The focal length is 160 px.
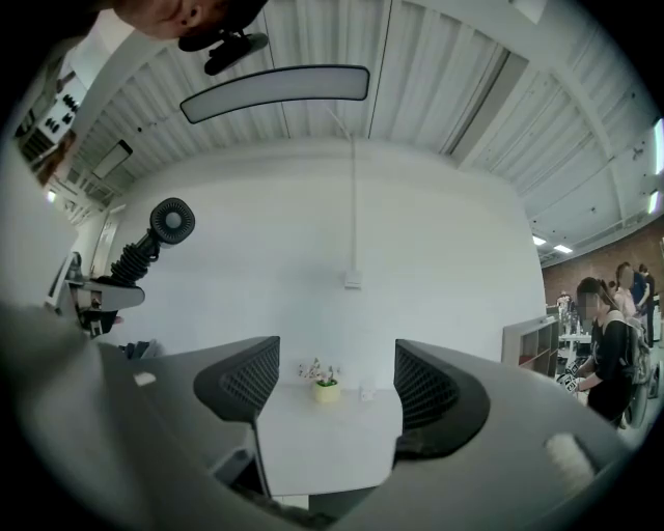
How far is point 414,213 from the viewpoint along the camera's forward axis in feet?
3.061

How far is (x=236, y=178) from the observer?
102.3cm

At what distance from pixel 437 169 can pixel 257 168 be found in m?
1.455

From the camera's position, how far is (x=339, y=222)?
0.909 meters

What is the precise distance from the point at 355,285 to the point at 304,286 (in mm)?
264

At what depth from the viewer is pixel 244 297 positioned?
2.589 feet

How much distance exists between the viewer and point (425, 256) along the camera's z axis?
2.796 feet

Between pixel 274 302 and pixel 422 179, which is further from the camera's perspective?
pixel 422 179

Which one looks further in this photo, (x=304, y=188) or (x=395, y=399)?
(x=304, y=188)

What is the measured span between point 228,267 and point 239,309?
26.4 centimetres

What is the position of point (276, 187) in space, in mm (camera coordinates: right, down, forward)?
(-398, -507, 986)

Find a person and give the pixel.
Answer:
(607, 332)

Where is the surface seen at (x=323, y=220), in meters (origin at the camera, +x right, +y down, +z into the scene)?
(-0.065, -0.240, 0.912)

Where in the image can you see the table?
(332,436)

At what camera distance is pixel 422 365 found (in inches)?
2.66

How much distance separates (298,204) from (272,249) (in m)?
0.326

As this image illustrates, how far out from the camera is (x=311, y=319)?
761mm

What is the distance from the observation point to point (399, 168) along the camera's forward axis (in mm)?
1042

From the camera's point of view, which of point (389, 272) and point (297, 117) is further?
point (297, 117)

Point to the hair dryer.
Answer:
(171, 221)
